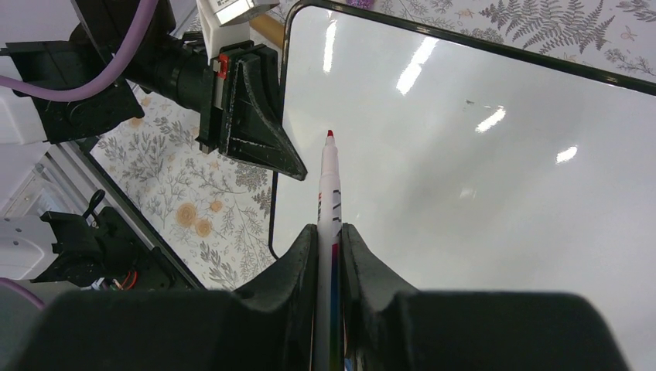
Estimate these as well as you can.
From the lens, pixel x=97, y=277 is about 46.9 centimetres away.
Looking through the camera, pixel x=107, y=233 is about 55.6 centimetres away.
In terms of distance to the camera, between pixel x=319, y=41 and pixel x=424, y=302 the larger belongs to pixel x=319, y=41.
Looking through the camera, pixel x=446, y=90 is about 25.2 centimetres away.
In this photo, of pixel x=438, y=221 and pixel x=115, y=284, the more distant one is pixel x=115, y=284.
The Euclidean distance from pixel x=107, y=233 to pixel x=319, y=41 measures 49.8 centimetres.
Straight-line distance, pixel x=424, y=302 to pixel x=115, y=284: 63.7 centimetres.
